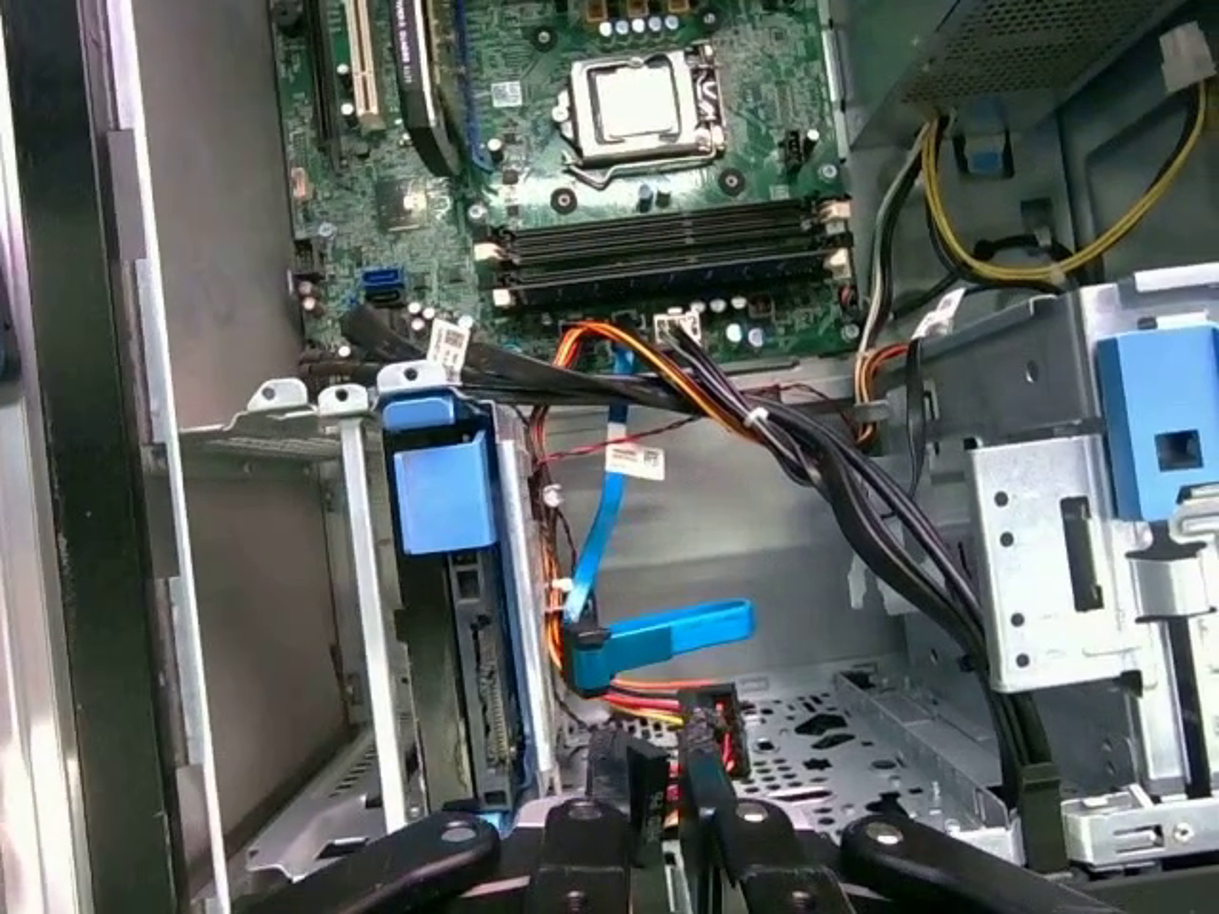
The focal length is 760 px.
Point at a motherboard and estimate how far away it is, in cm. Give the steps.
Pixel: (515, 170)
Endpoints: (288, 180), (842, 180)
Span in pixels = 842 - 288 = 554 px
Real span: about 24.3 cm
Distance = focal length * real span / span in pixels = 760 * 24.3 / 554 = 33.3 cm
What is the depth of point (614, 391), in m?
0.274
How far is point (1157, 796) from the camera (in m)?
0.186
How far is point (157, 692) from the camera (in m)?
0.171
